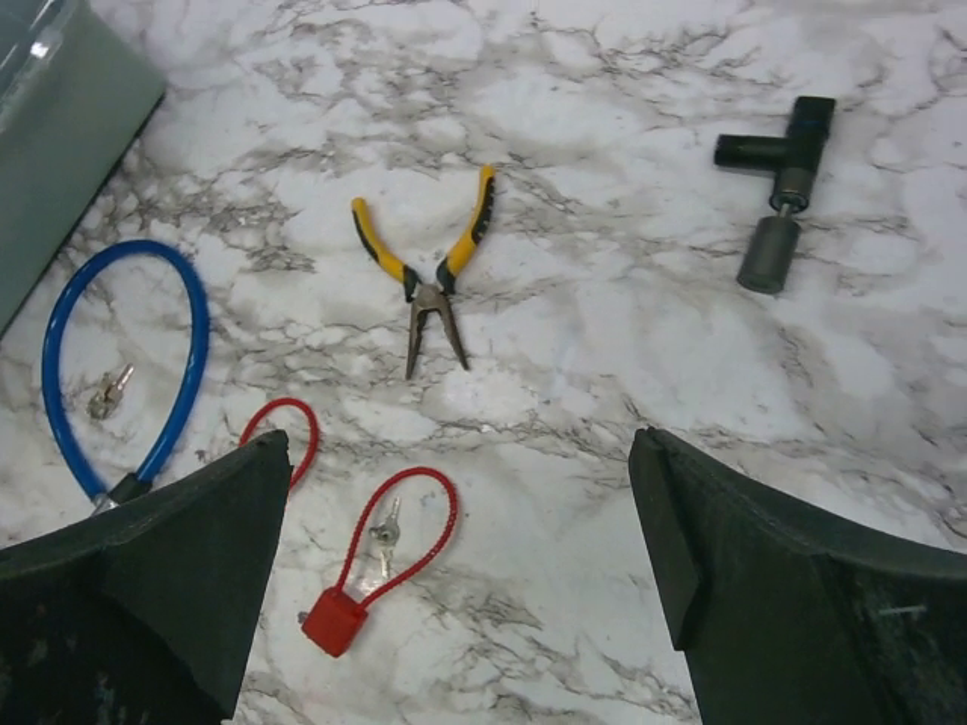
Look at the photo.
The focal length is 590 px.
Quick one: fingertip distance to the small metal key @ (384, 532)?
about 28.6 cm
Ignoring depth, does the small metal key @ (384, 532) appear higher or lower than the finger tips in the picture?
lower
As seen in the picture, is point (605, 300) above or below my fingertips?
above
